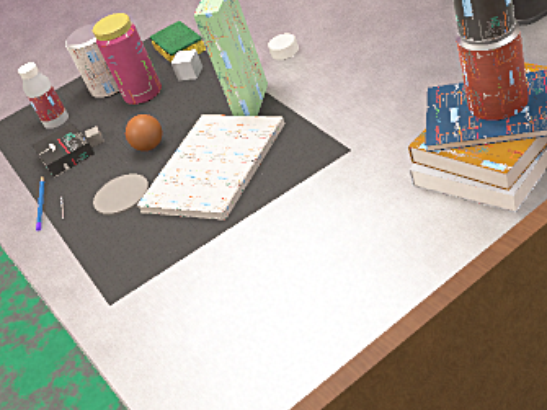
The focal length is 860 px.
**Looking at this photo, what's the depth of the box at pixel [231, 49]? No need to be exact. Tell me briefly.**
It's about 1.3 m away.

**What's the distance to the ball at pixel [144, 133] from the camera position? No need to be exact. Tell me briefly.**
I'd say 1.3 m.

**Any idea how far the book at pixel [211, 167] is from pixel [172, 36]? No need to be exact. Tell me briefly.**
They're about 0.4 m apart.

